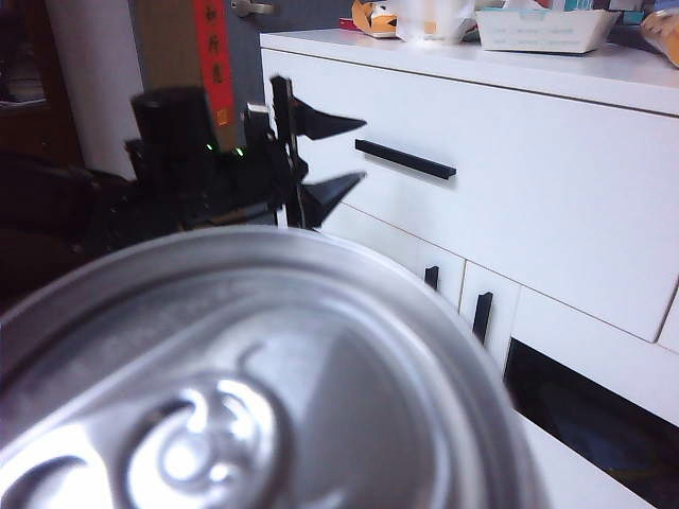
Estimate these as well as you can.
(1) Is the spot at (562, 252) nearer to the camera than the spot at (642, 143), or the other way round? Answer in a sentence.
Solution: Looking at the spot at (642, 143) and the spot at (562, 252), what sits nearer the lens is the spot at (642, 143).
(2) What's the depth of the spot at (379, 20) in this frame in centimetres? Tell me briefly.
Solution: The spot at (379, 20) sits 62 centimetres from the camera.
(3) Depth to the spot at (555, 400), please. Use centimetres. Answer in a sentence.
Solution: The distance between the lens and the spot at (555, 400) is 53 centimetres.
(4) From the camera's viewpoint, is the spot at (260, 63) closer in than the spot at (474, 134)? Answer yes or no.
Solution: No.
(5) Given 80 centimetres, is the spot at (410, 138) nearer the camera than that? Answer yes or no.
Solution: Yes.
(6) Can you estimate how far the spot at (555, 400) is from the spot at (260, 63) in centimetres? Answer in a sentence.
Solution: As the crow flies, the spot at (260, 63) to the spot at (555, 400) is 123 centimetres.
